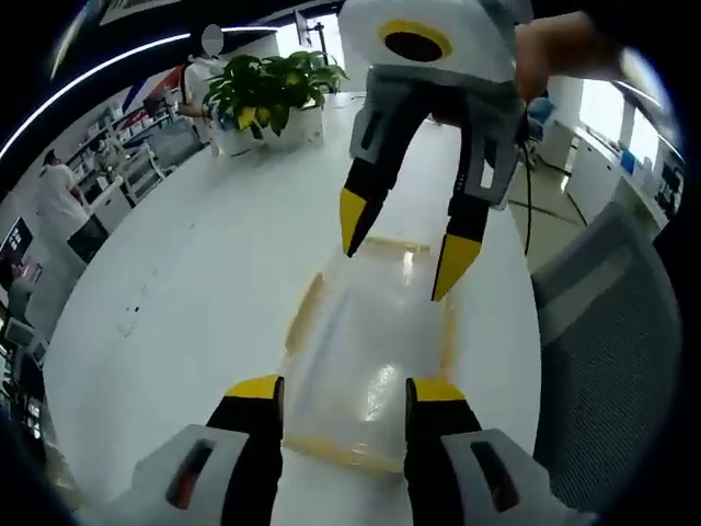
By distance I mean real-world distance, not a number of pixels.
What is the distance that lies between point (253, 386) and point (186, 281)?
1.019 feet

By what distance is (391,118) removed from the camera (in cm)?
11.4

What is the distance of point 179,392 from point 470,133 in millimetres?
361

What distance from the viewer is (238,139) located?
2.057ft

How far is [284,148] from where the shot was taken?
0.596 m

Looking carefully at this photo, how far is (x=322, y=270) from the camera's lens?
293 mm

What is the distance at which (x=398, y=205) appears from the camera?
0.363 m

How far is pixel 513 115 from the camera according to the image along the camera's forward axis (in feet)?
0.242

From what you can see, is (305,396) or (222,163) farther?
(222,163)

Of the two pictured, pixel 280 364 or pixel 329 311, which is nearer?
pixel 280 364

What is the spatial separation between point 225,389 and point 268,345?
73 millimetres

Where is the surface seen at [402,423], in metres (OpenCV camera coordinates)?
(0.048, 0.135, 0.171)

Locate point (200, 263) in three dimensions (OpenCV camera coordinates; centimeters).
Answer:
(-24.4, -1.3, 33.0)

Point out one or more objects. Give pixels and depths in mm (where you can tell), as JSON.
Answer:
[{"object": "potted green plant", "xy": [262, 93], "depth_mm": 417}, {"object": "white table", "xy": [198, 284], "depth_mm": 302}, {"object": "grey office chair", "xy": [613, 362]}, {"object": "clear plastic food container", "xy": [369, 351]}]

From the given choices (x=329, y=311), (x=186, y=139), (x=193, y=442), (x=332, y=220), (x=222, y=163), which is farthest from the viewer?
(x=186, y=139)

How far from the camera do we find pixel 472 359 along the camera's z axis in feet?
0.649

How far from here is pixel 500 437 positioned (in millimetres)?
46

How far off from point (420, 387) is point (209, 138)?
37.09 inches
